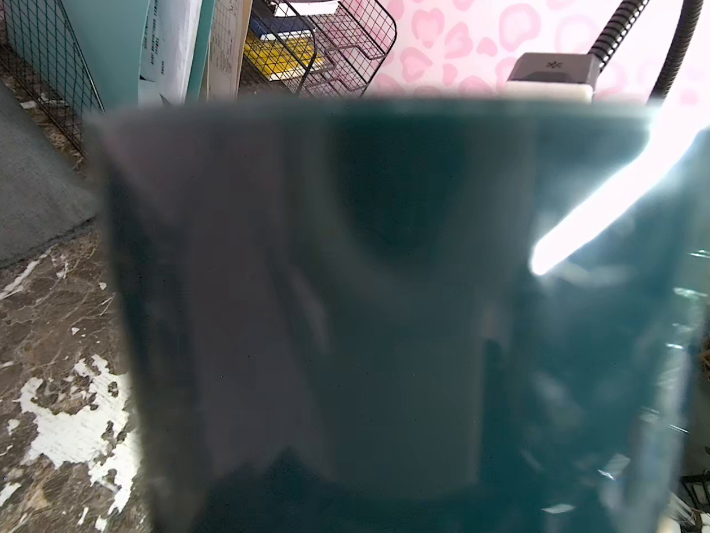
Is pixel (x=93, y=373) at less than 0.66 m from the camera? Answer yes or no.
yes

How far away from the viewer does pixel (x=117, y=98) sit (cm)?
I'd estimate 42.7 cm.

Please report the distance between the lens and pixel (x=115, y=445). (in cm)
It's roughly 40.6 cm from the lens.

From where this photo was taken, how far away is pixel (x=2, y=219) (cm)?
I'd estimate 43.6 cm.

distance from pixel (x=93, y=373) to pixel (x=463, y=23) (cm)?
It comes to 73.8 cm.

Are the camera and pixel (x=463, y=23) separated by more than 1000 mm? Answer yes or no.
no

